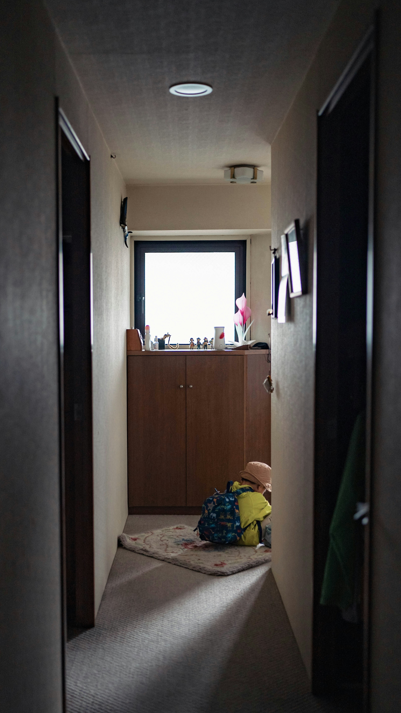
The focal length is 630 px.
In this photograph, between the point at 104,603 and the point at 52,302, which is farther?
the point at 104,603

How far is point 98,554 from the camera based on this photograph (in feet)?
10.4

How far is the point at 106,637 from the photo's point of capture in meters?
2.87

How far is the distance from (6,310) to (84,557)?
5.81ft

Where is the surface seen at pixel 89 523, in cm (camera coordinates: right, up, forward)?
(-53, -80, 299)

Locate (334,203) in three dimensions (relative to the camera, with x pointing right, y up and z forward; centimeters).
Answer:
(51, 58, 245)

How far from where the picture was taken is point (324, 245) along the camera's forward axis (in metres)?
2.45

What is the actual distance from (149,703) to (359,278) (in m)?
1.81

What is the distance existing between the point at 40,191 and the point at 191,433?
3.24 m

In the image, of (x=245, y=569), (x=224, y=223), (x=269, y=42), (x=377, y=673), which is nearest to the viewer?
(x=377, y=673)

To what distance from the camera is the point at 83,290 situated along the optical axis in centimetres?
298

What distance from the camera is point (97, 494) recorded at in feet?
10.6

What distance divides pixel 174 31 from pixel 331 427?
158 cm

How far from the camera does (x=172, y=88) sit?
295 centimetres

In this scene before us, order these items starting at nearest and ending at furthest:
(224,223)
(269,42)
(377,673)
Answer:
(377,673), (269,42), (224,223)

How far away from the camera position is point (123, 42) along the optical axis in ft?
8.01

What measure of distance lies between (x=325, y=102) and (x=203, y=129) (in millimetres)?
1379

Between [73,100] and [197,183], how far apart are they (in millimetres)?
2476

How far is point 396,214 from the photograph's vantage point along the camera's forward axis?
1.50m

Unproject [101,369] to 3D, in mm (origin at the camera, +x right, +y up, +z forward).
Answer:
(-542, -70, 3475)

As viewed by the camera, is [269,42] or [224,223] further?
[224,223]

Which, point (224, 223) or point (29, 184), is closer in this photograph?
point (29, 184)

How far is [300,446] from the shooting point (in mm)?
2812
